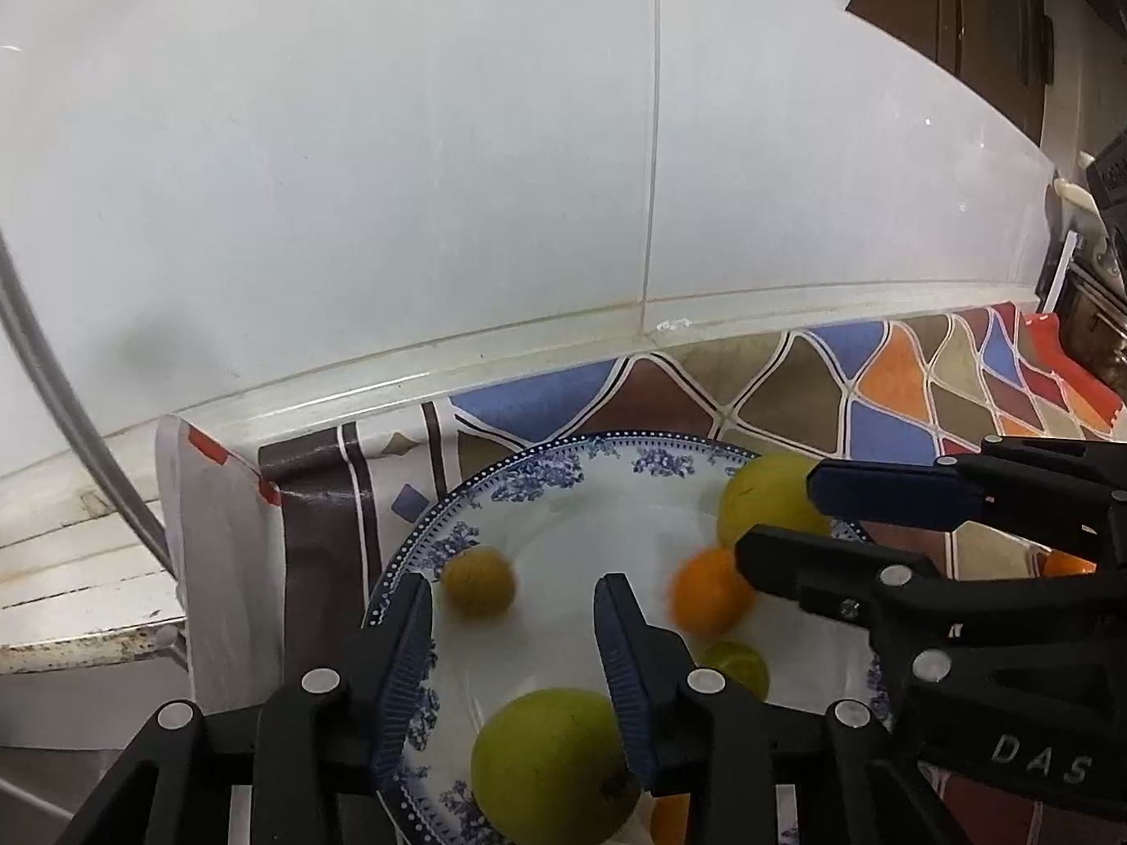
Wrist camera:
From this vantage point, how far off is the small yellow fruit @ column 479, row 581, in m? Maybe 0.182 m.
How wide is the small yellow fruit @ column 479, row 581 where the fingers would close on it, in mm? 27 mm or so.
